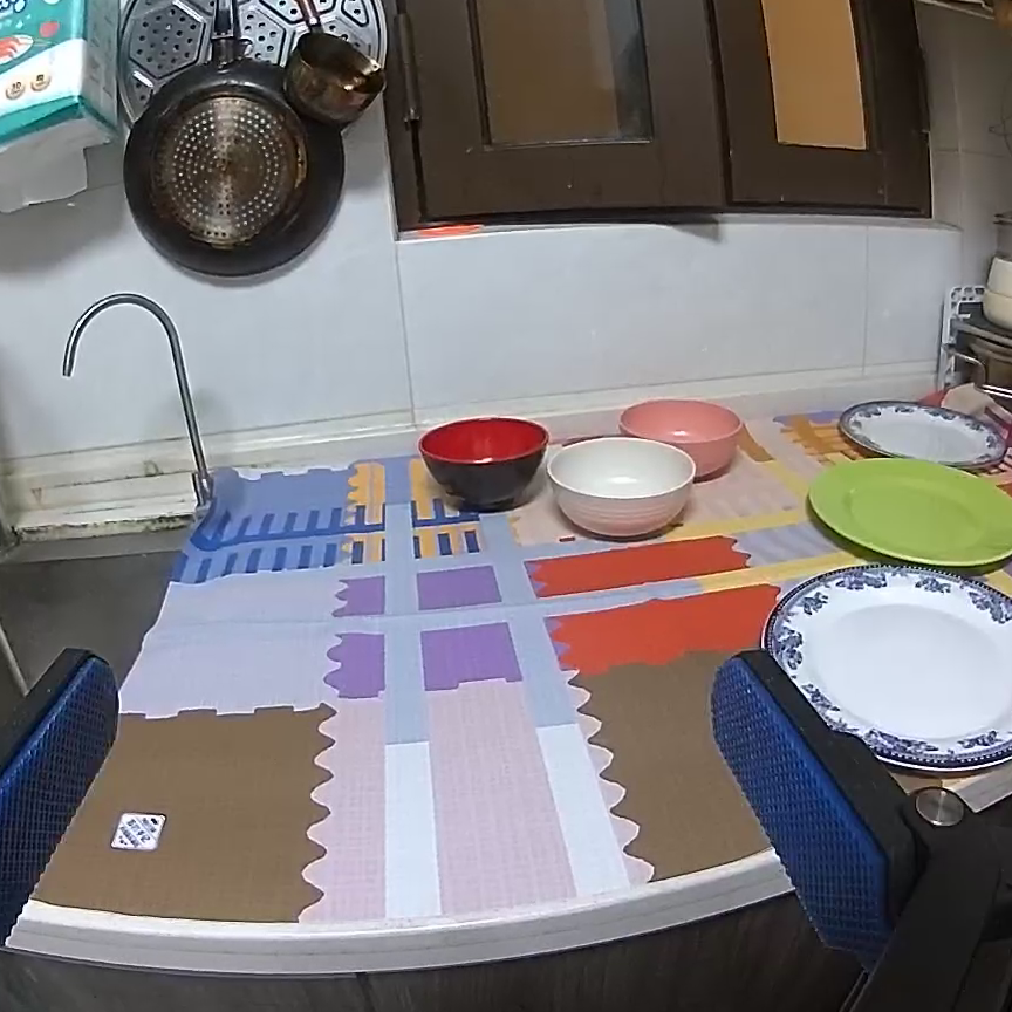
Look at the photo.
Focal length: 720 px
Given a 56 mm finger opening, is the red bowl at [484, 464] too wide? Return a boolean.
True
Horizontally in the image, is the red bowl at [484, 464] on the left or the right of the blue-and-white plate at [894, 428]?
left
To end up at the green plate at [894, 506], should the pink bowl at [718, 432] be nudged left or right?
right
